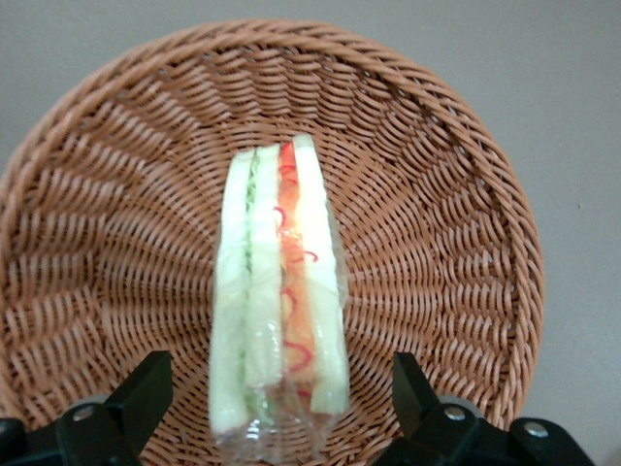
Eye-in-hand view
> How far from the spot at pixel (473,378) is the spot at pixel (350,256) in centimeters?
It comes to 10.2 cm.
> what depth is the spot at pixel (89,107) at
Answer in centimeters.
The depth is 18.5 cm.
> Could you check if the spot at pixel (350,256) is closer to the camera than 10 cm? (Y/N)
N
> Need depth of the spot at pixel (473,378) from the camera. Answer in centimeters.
That's 22.0 cm.
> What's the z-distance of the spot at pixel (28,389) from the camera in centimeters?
Maybe 19.7 cm.
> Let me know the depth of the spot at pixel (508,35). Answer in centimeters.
About 26.0 cm from the camera.
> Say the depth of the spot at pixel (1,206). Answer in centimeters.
Roughly 18.4 cm from the viewpoint.
